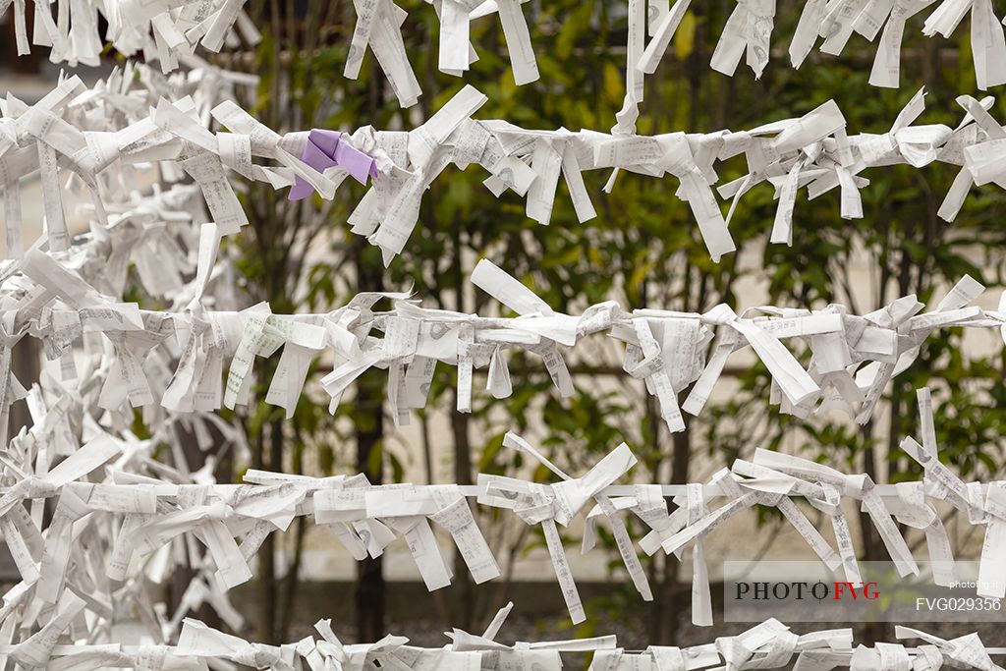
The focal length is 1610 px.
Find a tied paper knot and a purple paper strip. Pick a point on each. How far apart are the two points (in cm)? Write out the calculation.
Tied paper knot: pixel (561, 509), depth ~ 108.3 cm
Purple paper strip: pixel (332, 156), depth ~ 103.7 cm
Difference across the image ~ 27.6 cm
Depth difference = 108.3 - 103.7 = 4.6 cm
Total distance = sqrt(difference across the image**2 + depth difference**2) = sqrt(27.6**2 + 4.6**2) = 28.0 cm
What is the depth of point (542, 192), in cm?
105.6
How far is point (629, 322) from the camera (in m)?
1.06
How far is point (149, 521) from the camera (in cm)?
108.8
